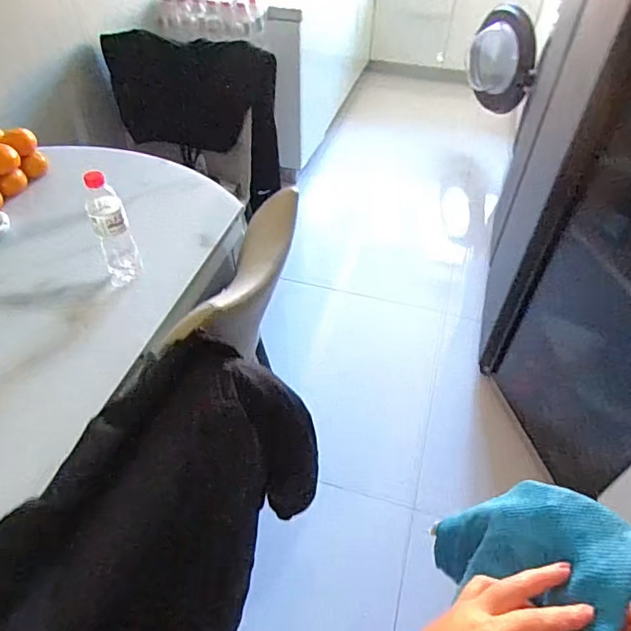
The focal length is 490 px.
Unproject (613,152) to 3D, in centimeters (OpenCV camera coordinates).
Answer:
(61.8, -33.7, 102.0)

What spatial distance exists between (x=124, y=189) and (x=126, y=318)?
311mm

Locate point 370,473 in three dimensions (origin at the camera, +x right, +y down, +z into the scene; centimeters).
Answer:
(27.9, 79.7, 248.6)

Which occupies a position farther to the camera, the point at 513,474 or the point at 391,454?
the point at 391,454

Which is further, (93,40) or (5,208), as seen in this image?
(93,40)

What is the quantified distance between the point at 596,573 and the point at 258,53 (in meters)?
1.542

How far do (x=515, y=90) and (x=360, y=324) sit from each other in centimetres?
139.6

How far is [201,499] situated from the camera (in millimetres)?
630

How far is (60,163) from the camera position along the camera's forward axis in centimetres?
120.7

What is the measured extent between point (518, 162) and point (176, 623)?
5.494 ft

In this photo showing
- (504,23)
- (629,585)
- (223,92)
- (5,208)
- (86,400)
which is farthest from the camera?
(504,23)

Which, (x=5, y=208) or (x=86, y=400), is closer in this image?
(x=86, y=400)

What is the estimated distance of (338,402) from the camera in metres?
2.761

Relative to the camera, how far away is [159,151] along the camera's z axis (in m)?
1.732

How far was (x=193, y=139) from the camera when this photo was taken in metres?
1.664

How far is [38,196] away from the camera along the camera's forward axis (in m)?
1.131

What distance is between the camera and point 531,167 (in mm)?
1642

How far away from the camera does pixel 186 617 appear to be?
601 millimetres

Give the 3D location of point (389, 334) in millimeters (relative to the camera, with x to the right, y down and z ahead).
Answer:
(423, 107, 2796)

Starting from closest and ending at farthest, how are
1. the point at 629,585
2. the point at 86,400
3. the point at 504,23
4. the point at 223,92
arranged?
1. the point at 629,585
2. the point at 86,400
3. the point at 223,92
4. the point at 504,23

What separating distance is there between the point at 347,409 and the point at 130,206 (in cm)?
196.5

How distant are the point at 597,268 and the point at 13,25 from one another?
1.786 metres

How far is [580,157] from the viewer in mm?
1092
